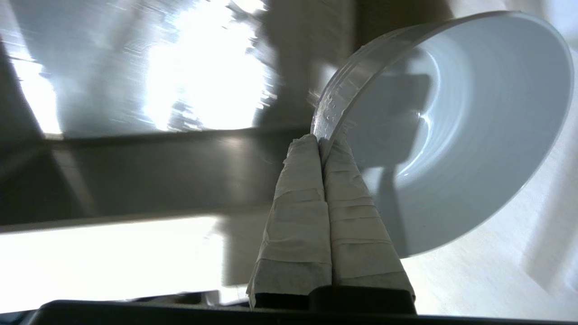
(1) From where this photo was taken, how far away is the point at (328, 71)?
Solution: ~44.0 cm.
